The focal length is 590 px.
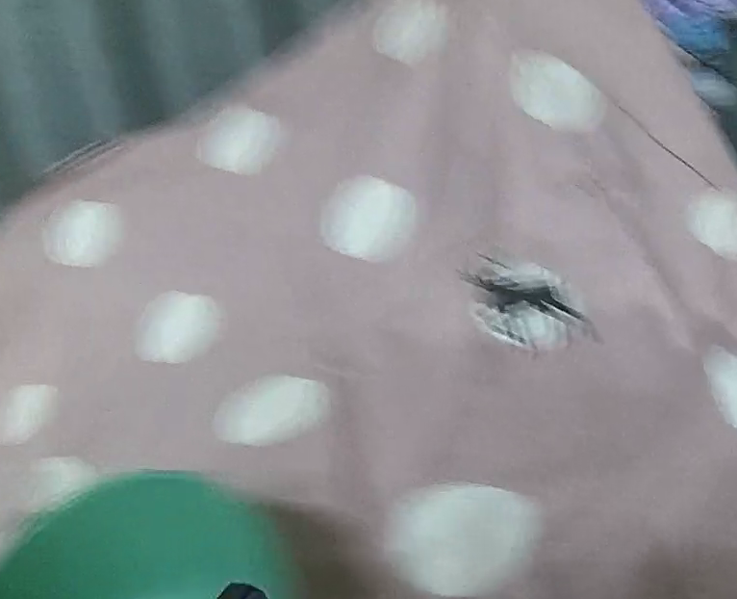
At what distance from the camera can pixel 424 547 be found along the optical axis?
0.26 m

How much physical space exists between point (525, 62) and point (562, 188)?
113 millimetres

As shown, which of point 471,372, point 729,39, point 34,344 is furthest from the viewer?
point 34,344

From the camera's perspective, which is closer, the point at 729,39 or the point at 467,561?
the point at 467,561

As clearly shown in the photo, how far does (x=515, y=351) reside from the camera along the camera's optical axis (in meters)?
0.37

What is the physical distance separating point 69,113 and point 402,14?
66.9cm

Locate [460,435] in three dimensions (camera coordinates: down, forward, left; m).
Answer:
(0.077, 0.324, -0.051)

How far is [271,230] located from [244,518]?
350 mm

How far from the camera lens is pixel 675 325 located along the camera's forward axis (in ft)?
1.19

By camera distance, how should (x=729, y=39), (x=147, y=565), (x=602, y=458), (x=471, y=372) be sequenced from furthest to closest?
(x=729, y=39)
(x=471, y=372)
(x=602, y=458)
(x=147, y=565)

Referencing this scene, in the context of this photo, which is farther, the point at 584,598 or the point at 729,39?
the point at 729,39

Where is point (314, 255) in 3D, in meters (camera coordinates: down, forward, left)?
(-0.037, 0.498, 0.046)

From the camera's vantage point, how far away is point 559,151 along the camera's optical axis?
42.7cm

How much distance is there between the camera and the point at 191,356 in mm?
489

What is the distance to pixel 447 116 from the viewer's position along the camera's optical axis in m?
0.46

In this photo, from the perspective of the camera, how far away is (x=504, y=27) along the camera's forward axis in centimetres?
44.7

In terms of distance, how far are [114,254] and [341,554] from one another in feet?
1.38

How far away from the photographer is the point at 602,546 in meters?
0.22

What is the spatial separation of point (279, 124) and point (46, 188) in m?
0.28

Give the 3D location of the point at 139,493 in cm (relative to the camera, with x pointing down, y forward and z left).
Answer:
(7.3, 22.3, 9.8)

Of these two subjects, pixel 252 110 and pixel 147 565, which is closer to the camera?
pixel 147 565

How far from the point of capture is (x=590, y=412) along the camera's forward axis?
1.038 feet

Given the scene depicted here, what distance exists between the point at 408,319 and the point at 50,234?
419 mm
